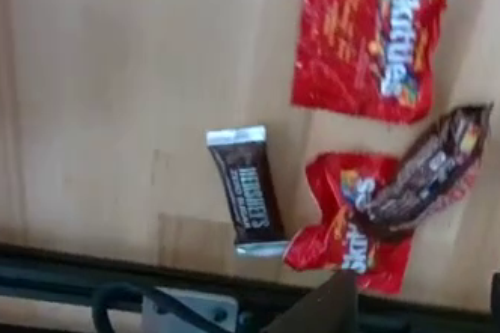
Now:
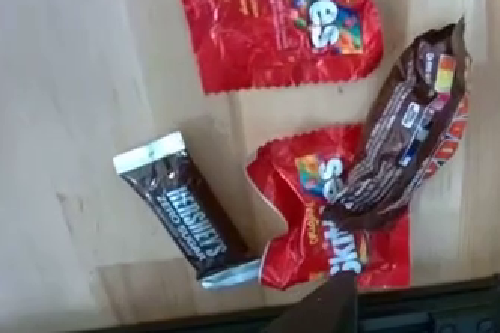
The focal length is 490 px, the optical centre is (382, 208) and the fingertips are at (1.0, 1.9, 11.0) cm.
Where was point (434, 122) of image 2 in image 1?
[453, 171]
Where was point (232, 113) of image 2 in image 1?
[306, 124]
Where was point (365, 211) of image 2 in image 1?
[382, 224]
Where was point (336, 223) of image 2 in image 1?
[358, 228]
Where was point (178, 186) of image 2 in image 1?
[249, 166]
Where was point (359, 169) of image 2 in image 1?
[387, 190]
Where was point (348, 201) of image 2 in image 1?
[373, 212]
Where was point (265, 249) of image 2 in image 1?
[297, 234]
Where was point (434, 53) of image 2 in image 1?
[466, 121]
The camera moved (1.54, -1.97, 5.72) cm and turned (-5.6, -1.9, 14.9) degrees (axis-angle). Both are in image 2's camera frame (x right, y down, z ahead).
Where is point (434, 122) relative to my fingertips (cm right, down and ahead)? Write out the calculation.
Same point in image 1: (453, 171)
Lens distortion: small
Without the rotation = (453, 171) rotated by (5.6, 1.9, -14.9) degrees = (452, 103)
Parallax in y = 103 − 122 = -19 px
Pixels from centre = 103 − 208 = -105 px
Depth = (focal length × move down − pixels from centre × move ahead) / parallax = (490 × (-1.97) − (-105) × 5.72) / (-19) = (-965.3 − (-600.6)) / (-19) = -364.7 / (-19) = 19.2 cm
Right of the camera = (x − centre x) × depth / focal length = (434 − 382) × 19.2 / 490 = 2.0 cm
Down from the camera = (y − centre y) × depth / focal length = (122 − 208) × 19.2 / 490 = -3.4 cm
Offset = (right, down, depth) − fingertips = (2.0, -3.4, 19.2) − (1.0, 1.9, 11.0) = (1.0, -5.3, 8.2) cm
Between the fingers? no
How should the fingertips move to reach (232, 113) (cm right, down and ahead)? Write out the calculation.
Same point in image 1: (306, 124)
Lens distortion: small
Without the rotation = (306, 124) rotated by (5.6, 1.9, -14.9) degrees = (296, 96)
Parallax in x = 296 − 232 = 64 px
Pixels from centre = 296 − 382 = -86 px
Depth = (focal length × move right − pixels from centre × move ahead) / parallax = (490 × 1.54 − (-86) × 5.72) / 64 = (754.6 − (-491.92)) / 64 = 1246.52 / 64 = 19.5 cm
Right of the camera = (x − centre x) × depth / focal length = (232 − 382) × 19.5 / 490 = -6.0 cm
Down from the camera = (y − centre y) × depth / focal length = (113 − 208) × 19.5 / 490 = -3.8 cm
Offset = (right, down, depth) − fingertips = (-6.0, -3.8, 19.5) − (1.0, 1.9, 11.0) = (-7.0, -5.7, 8.5) cm
Between the fingers? no
